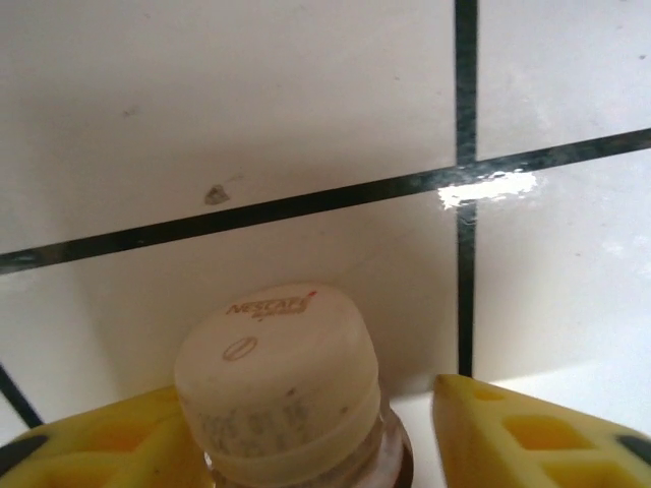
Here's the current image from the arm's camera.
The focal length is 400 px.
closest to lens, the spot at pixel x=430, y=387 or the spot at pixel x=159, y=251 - The spot at pixel x=159, y=251.
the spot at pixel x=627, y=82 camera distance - 6.9 cm.
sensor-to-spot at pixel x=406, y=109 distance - 6.8 cm.
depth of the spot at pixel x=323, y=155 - 7.0 cm.
